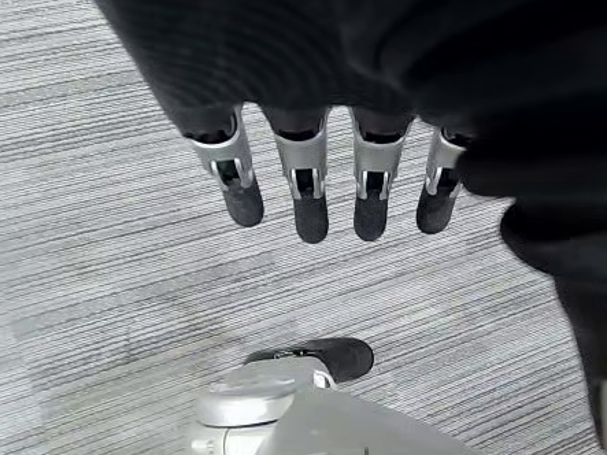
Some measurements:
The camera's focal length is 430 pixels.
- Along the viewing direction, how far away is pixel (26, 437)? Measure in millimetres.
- 486 mm.
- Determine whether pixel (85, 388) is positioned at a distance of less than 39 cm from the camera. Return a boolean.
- False
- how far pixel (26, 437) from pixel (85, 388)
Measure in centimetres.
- 7.9 cm.
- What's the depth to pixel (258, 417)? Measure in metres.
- 0.265 m.
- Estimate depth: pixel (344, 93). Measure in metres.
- 0.084 m.
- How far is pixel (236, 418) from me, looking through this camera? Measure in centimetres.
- 26.6 cm.
